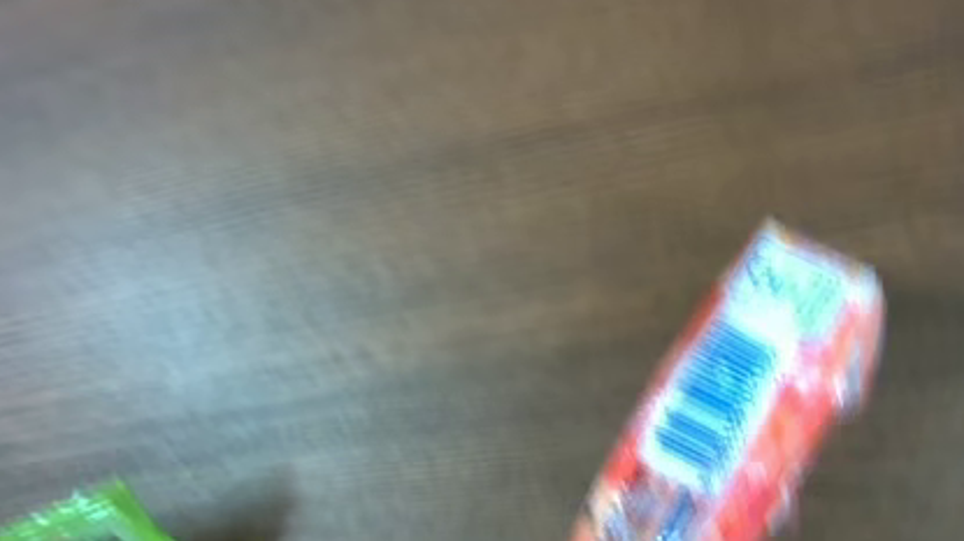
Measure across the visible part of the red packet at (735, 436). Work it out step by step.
True span ~ 3.1 cm
Edges: (651, 385), (799, 476)
Span in the image = sqrt((799 - 651)**2 + (476 - 385)**2) = 174 px
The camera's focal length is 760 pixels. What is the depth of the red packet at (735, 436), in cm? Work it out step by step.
Distance = focal length * true span / span in the image = 760 * 3.1 / 174 = 13.5 cm
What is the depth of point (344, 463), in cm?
20.1
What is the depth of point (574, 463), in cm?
18.8
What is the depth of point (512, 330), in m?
0.194
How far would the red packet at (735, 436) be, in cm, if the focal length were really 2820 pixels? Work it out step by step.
Distance = focal length * true span / span in the image = 2820 * 3.1 / 174 = 50.2 cm
